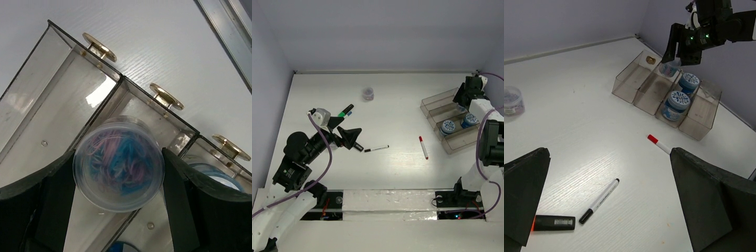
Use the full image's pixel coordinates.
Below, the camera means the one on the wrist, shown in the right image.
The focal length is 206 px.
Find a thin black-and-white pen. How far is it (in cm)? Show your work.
Position in the image: (598, 200)
Edges: (580, 222), (618, 179)
Span in pixels = sqrt((618 - 580)**2 + (222 - 179)**2) = 57 px
Real span ~ 12.0 cm
Distance = focal length * real span / span in pixels = 206 * 12.0 / 57 = 43.4 cm
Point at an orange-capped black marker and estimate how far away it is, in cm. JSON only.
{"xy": [552, 223], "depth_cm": 36.7}
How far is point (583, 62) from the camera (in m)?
0.719
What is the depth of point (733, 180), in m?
0.084
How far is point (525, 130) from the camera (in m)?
0.490
